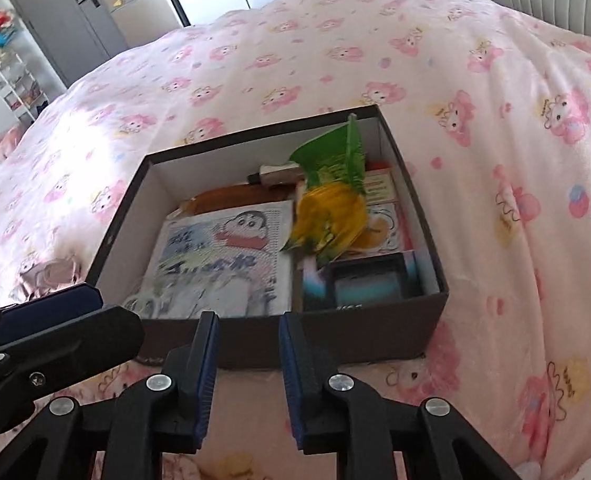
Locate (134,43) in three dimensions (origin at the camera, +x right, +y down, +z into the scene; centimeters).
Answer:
(-107.8, -138.6, 176.8)

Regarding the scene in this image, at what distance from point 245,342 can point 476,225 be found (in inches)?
10.23

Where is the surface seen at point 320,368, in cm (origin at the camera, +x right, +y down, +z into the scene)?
(0.8, 3.6, 8.8)

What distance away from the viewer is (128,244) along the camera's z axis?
33.3cm

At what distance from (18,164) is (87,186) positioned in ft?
1.98

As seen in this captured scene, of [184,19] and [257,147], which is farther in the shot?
[184,19]

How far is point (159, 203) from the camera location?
39.4cm

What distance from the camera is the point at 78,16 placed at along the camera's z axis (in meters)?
1.73

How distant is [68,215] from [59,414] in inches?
23.30

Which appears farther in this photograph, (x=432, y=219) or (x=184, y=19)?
(x=184, y=19)

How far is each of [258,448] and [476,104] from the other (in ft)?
1.66

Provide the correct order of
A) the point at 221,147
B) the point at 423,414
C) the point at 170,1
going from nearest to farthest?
the point at 423,414 → the point at 221,147 → the point at 170,1

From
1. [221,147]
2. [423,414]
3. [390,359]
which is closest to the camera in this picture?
[423,414]

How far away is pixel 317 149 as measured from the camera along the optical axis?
324mm

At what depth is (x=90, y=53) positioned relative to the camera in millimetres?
2026

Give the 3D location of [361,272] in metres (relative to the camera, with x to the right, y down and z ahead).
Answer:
(0.058, 0.028, 0.277)

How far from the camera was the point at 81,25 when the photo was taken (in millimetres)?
1799

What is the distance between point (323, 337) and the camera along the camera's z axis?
23.0 centimetres

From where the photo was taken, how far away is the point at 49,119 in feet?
3.03

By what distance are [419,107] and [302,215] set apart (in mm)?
284

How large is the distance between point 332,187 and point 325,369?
0.736 ft

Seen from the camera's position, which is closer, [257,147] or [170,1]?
[257,147]

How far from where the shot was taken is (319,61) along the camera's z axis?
1.999ft
